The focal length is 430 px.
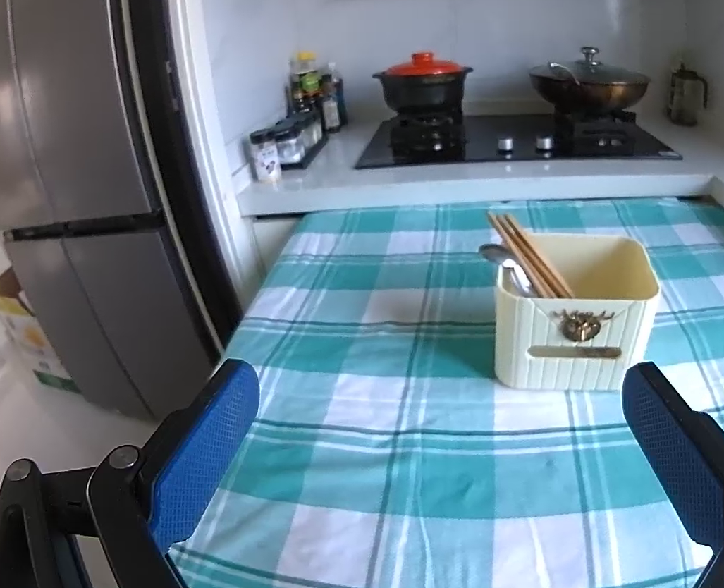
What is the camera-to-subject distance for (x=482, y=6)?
104.6 cm

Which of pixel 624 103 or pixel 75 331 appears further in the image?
pixel 75 331

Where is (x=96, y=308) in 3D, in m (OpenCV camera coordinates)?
(-0.803, 0.067, 1.137)

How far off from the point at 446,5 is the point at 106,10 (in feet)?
3.10

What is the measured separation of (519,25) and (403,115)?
50.7 cm

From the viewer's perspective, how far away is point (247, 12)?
86.0 centimetres

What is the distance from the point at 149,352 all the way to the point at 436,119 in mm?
1029

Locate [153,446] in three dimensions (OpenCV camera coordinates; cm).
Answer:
(-4.6, 3.4, 8.4)

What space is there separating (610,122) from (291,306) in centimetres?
85.0

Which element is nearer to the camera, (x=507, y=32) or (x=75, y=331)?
(x=507, y=32)

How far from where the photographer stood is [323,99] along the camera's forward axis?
118.0 centimetres

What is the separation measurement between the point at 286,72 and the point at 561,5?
0.85m

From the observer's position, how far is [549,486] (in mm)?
340

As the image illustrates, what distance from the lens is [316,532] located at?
13.70 inches

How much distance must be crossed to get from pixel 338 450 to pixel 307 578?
14.1 centimetres

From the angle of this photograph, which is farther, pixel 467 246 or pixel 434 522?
pixel 467 246

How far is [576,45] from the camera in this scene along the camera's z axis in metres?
1.04

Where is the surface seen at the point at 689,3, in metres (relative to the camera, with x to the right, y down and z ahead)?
(0.978, -0.880, 0.823)

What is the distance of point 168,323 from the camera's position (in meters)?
1.09

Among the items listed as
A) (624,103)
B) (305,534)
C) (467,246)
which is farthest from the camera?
(624,103)

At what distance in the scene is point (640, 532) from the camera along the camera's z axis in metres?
0.27

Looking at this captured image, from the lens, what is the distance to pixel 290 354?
551 millimetres

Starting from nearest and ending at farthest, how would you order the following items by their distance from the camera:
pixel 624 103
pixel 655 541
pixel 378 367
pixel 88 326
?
pixel 655 541 < pixel 378 367 < pixel 624 103 < pixel 88 326
